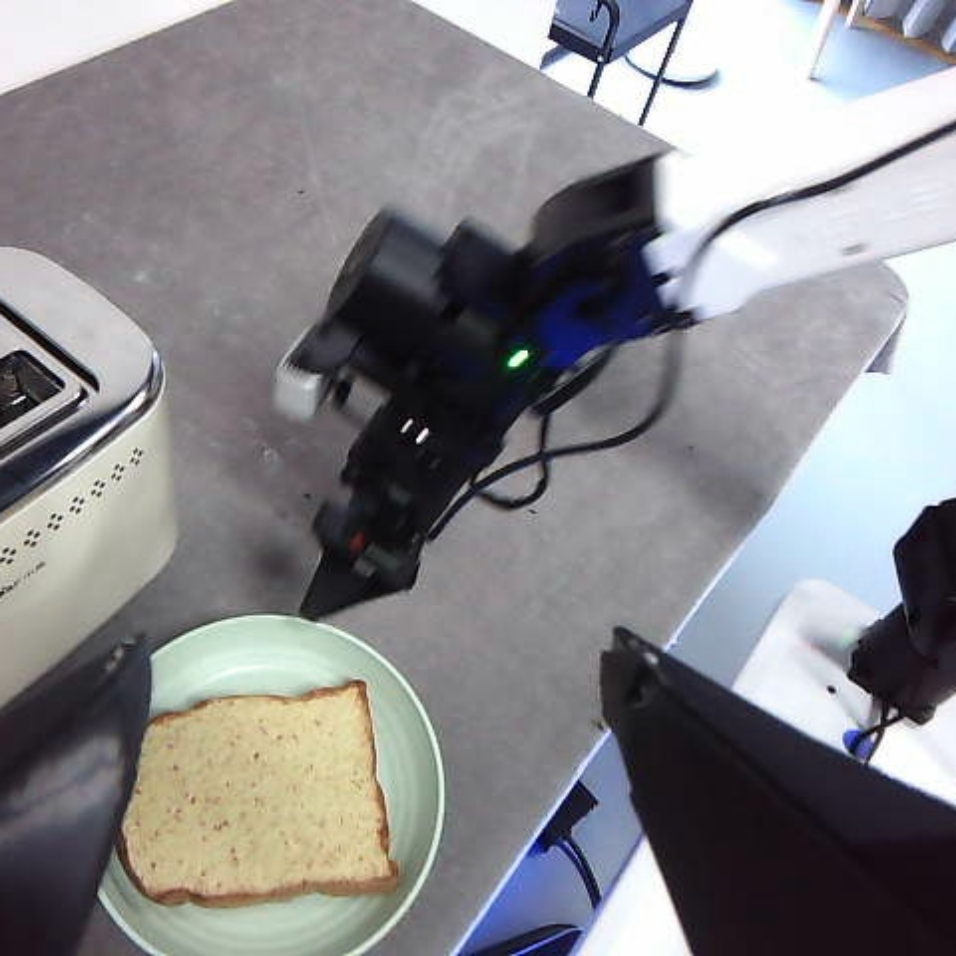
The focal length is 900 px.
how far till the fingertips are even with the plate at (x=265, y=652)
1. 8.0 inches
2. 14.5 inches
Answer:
2
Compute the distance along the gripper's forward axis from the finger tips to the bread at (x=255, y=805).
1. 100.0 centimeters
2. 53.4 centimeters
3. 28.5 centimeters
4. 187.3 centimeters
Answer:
3
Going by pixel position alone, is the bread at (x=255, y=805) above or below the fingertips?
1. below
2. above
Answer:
1
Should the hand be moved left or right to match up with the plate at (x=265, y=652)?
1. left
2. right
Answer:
1
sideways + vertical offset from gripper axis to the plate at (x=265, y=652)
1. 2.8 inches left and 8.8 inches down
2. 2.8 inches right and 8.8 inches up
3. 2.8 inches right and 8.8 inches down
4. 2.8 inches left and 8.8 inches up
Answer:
1
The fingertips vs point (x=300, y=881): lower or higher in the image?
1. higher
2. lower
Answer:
1
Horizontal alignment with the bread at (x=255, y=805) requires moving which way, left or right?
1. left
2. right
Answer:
1
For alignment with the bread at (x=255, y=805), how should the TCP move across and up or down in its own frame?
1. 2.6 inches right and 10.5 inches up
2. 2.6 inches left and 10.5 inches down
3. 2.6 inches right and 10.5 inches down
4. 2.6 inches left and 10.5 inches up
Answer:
2
